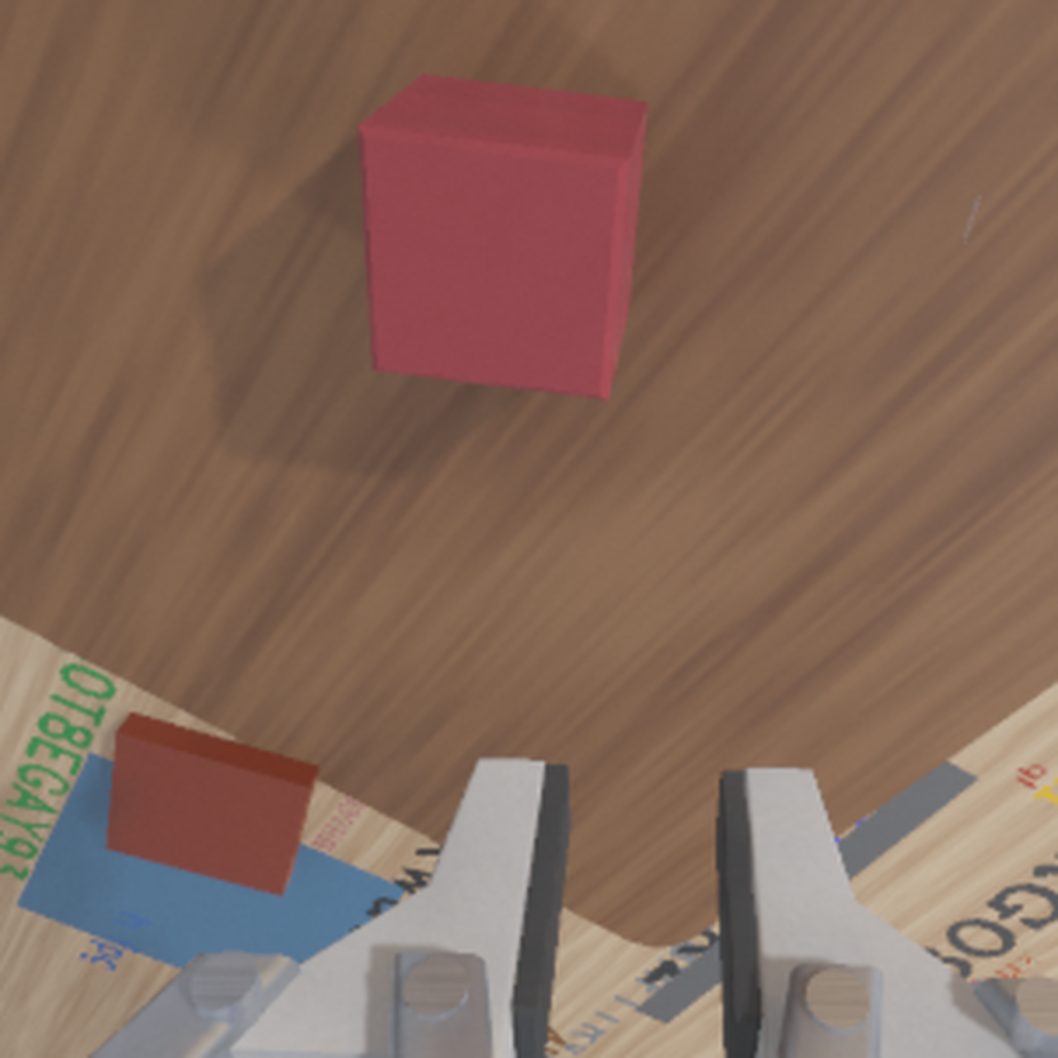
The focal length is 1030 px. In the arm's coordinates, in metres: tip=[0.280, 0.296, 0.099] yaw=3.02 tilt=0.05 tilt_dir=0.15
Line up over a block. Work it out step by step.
Block: pixel (501, 232)
Going straight down, the gripper lands at: (693, 292)
Gap right in the image ≈ -0.029 m
Gap up in the image ≈ 0.025 m
Image right, in the arm's axes = (cos(yaw), sin(yaw)) = (cos(3.02), sin(3.02)) = (-0.993, 0.121)
Image up, in the arm's axes = (-sin(yaw), cos(yaw)) = (-0.121, -0.993)
Move = gap right · image right + gap up · image up = -0.029 · (-0.993, 0.121) + 0.025 · (-0.121, -0.993) = (0.026, -0.028) m
Goal = tip + move = (0.280, 0.296) + (0.026, -0.028) = (0.306, 0.268) m
Length of the move = √(0.026² + (-0.028)²) = 0.038 m
Already lined up (within 0.02 m)? 0.038 ≥ 0.02, so no
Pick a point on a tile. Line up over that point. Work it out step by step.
Tile: pixel (207, 804)
Going straight down, the gripper lands at: (693, 292)
Gap right in the image ≈ -0.128 m
Gap up in the image ≈ -0.155 m
Image right, in the arm's axes = (cos(yaw), sin(yaw)) = (cos(3.02), sin(3.02)) = (-0.993, 0.121)
Image up, in the arm's axes = (-sin(yaw), cos(yaw)) = (-0.121, -0.993)
Move = gap right · image right + gap up · image up = -0.128 · (-0.993, 0.121) + (-0.155) · (-0.121, -0.993) = (0.146, 0.138) m
Goal = tip + move = (0.280, 0.296) + (0.146, 0.138) = (0.426, 0.434) m
Length of the move = √(0.146² + 0.138²) = 0.201 m
Already lined up (within 0.02 m)? 0.201 ≥ 0.02, so no
